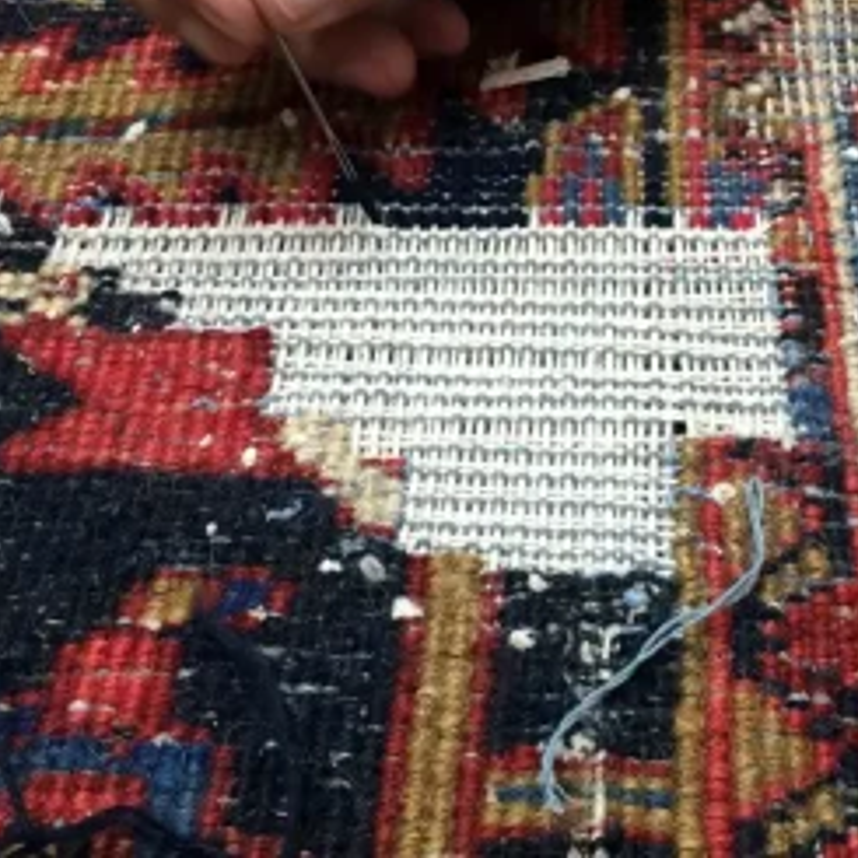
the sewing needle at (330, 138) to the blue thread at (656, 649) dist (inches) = 5
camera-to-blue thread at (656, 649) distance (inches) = 18
